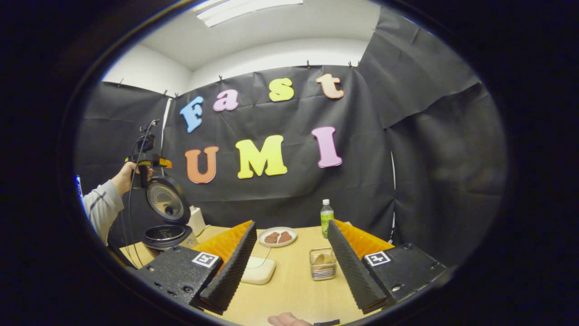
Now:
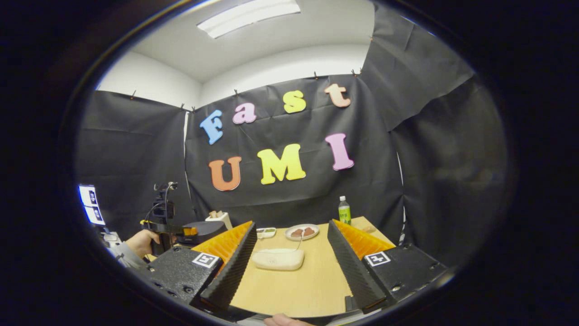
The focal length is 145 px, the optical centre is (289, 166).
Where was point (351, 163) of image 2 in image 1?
[339, 160]
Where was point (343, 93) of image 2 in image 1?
[336, 84]
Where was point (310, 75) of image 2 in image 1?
[302, 63]
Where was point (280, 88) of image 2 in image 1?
[267, 75]
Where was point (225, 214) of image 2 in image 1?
[197, 210]
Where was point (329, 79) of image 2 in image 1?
[323, 69]
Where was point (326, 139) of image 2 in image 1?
[313, 132]
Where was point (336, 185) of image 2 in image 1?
[321, 184]
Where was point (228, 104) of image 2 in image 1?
[211, 90]
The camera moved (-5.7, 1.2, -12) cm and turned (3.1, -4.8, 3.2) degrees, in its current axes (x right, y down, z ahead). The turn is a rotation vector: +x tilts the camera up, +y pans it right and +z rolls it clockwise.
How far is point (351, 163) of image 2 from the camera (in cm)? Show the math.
Same point in image 1: (339, 160)
Lens distortion: small
Without the rotation = (339, 160) rotated by (-3.1, 4.8, -3.2) degrees = (353, 165)
Parallax in x = 353 - 351 = 2 px, too small to triangulate
Depth: about 101.2 cm
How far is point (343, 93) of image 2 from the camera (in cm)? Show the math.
Same point in image 1: (336, 84)
Lens distortion: too large to triangulate
Depth: about 112.7 cm
